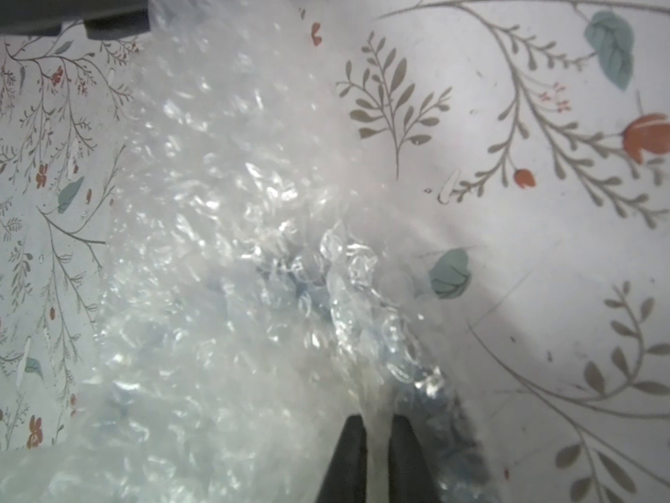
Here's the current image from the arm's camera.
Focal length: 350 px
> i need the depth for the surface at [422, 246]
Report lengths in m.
0.111 m.
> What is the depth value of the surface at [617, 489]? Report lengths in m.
0.076 m.
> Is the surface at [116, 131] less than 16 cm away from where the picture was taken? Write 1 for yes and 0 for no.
0
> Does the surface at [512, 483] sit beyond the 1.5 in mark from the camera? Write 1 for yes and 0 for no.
1
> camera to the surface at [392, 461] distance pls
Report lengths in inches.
3.1 in.
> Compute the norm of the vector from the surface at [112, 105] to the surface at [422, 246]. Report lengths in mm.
231 mm.
